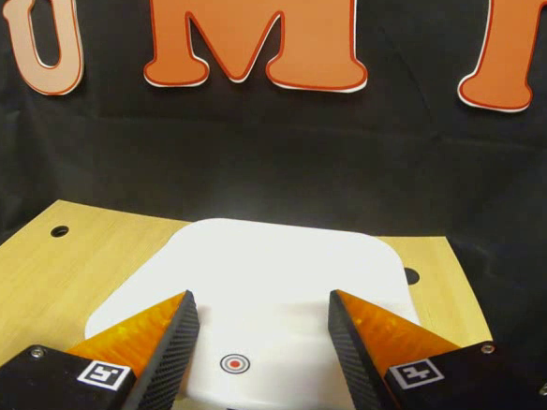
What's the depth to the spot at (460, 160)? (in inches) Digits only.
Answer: 18.1
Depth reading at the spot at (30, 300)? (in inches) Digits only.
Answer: 17.3
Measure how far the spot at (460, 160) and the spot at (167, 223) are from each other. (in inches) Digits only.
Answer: 26.0
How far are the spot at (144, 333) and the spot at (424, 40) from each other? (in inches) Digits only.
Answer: 18.3
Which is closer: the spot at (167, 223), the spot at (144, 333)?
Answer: spot at (144, 333)
